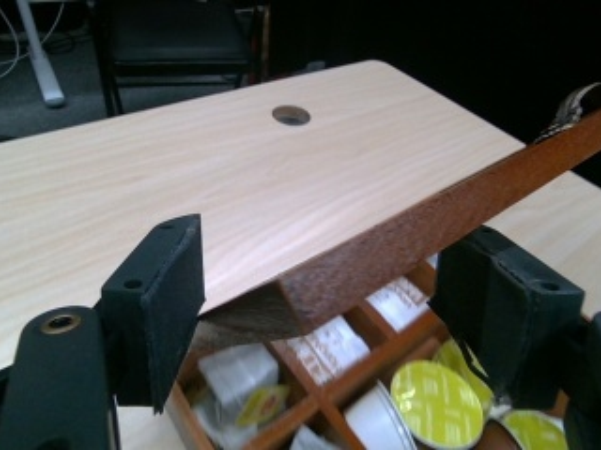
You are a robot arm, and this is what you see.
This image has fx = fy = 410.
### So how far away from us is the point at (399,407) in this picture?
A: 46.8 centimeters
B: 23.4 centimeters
B

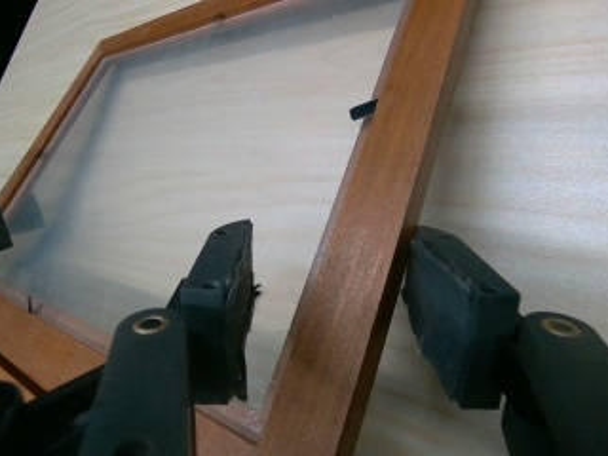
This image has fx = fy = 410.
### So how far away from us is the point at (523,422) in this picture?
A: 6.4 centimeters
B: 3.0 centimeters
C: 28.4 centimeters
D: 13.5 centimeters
A

